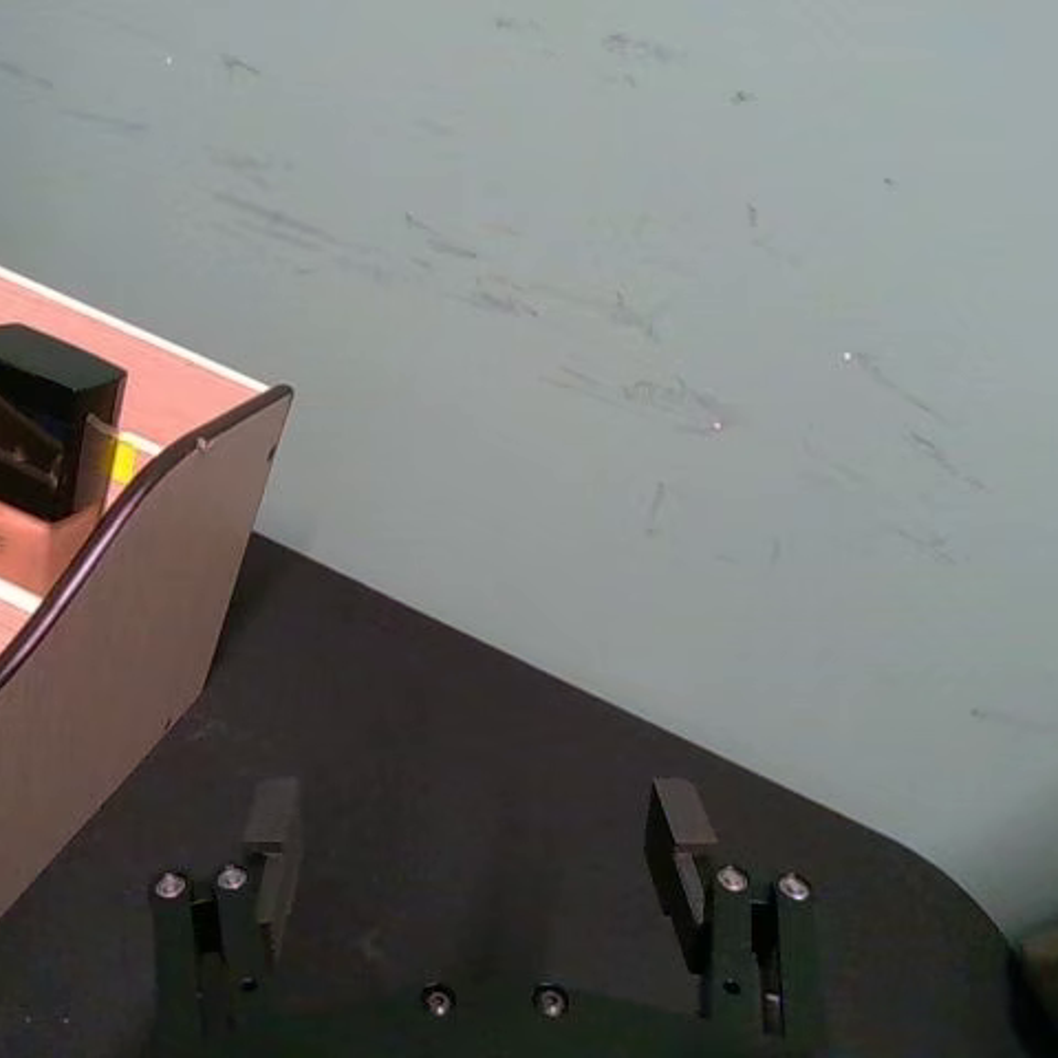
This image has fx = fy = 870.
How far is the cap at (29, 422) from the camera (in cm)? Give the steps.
Real size ≈ 4.7 cm
Endpoints: (16, 505), (44, 334)
Size in the image = √((44 - 16)² + (505 - 334)²) = 173 px
Distance = focal length · real size / size in the image = 870 · 4.7 / 173 = 23.6 cm
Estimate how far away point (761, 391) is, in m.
0.401
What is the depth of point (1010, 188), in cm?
34.9
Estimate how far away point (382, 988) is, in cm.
27.0
